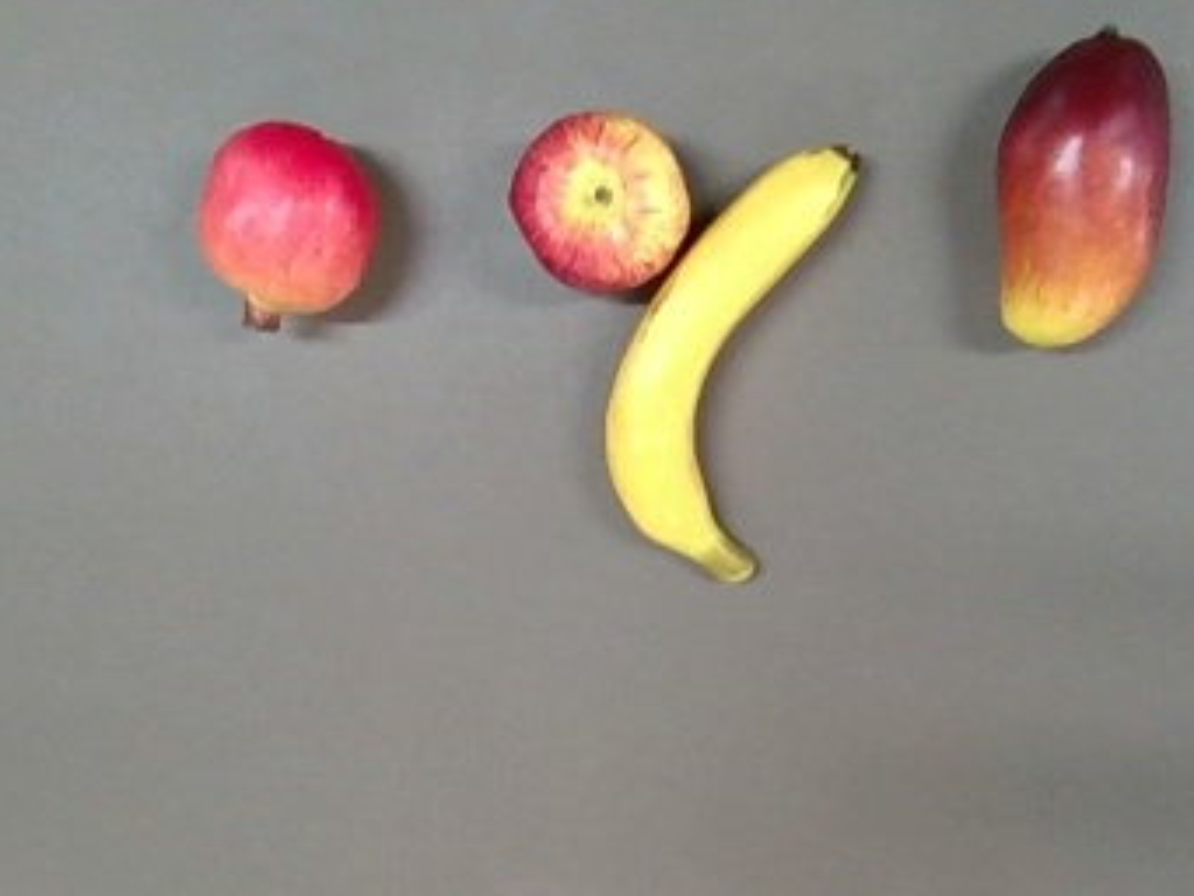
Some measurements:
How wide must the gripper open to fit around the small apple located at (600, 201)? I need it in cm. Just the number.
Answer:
6.9
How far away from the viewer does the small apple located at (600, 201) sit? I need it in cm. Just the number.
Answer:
54.6
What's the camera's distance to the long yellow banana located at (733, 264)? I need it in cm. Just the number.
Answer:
56.8
